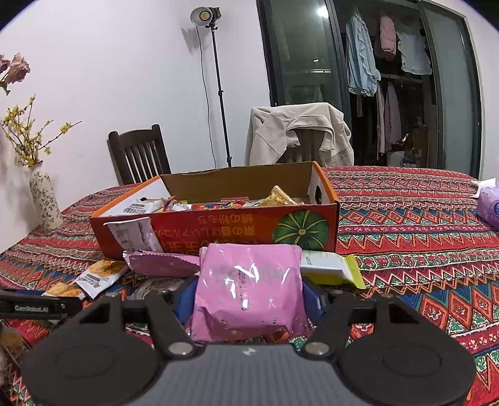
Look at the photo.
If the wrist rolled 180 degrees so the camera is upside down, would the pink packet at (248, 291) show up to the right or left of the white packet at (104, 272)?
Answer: Left
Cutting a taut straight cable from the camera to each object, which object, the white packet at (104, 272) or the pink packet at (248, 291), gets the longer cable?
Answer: The white packet
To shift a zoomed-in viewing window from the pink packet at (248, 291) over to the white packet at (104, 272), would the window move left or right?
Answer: Left
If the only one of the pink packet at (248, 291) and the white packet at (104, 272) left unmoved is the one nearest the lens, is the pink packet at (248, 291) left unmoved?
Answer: Yes
